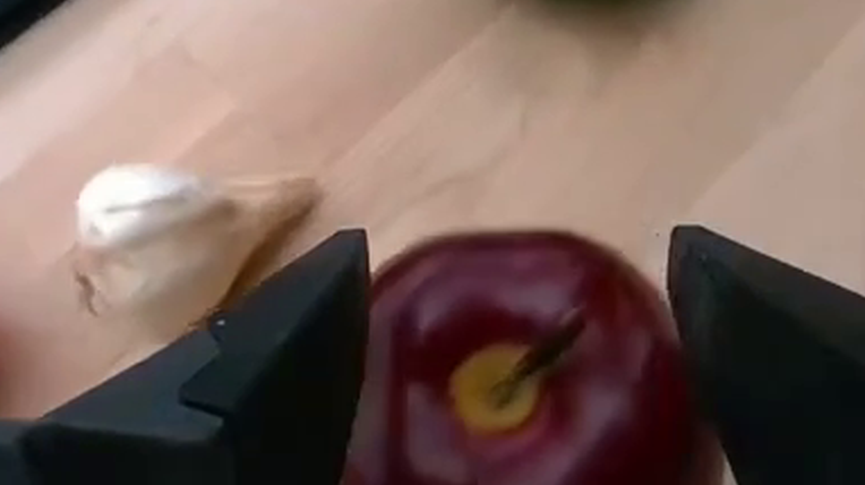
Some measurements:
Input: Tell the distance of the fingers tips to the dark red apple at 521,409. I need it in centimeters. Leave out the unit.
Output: 2.0
